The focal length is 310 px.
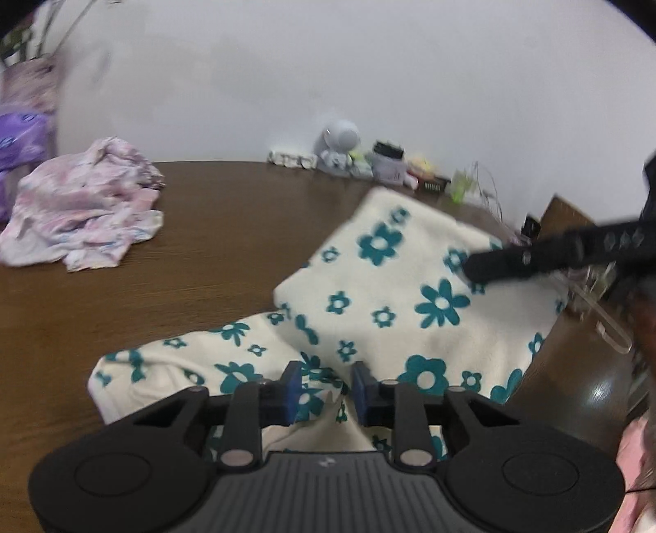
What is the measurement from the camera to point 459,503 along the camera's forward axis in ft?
0.14

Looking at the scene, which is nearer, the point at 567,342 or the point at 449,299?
the point at 449,299

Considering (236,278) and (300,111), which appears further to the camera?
(300,111)

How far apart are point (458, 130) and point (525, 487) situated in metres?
1.05

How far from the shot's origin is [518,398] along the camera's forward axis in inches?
9.27

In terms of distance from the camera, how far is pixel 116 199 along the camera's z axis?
0.894 ft

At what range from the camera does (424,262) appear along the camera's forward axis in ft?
0.62

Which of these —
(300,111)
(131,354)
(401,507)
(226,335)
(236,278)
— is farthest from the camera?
(300,111)

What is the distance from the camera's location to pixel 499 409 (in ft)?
0.25

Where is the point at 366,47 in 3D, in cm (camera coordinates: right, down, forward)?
(9.4, -59.7, 54.6)

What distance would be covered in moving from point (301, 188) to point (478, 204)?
25.69 inches

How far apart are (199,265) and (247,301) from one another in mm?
70

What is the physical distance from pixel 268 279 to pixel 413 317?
0.501 ft

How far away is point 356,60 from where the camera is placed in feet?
1.85

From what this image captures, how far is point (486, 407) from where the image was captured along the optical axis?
80mm

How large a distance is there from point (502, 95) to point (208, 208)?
3.571 ft

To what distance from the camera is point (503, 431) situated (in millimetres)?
62

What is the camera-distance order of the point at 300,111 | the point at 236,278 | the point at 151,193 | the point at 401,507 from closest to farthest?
the point at 401,507 → the point at 236,278 → the point at 151,193 → the point at 300,111

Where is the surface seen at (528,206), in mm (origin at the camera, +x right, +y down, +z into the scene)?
(1039, -465, 1273)

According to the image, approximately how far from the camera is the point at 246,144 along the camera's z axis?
0.59 m

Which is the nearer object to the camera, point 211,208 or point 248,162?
point 211,208

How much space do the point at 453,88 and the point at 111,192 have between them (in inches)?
36.43

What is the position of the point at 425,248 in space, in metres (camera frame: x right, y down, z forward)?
(0.065, -0.031, 0.192)
